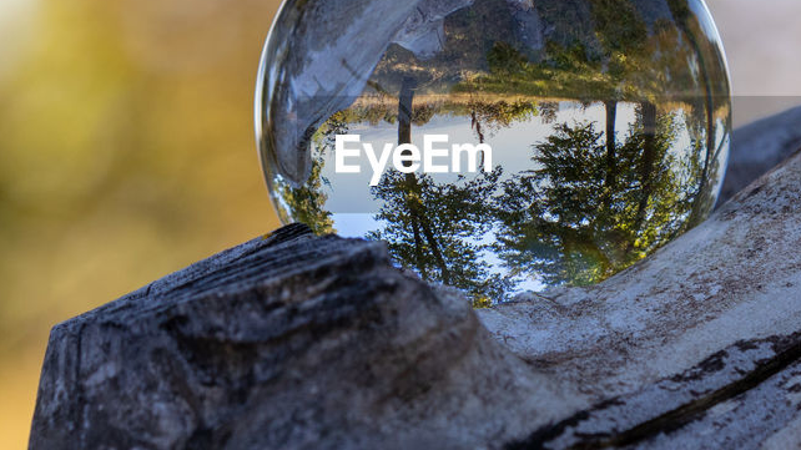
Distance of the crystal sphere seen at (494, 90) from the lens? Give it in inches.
~8.6 inches
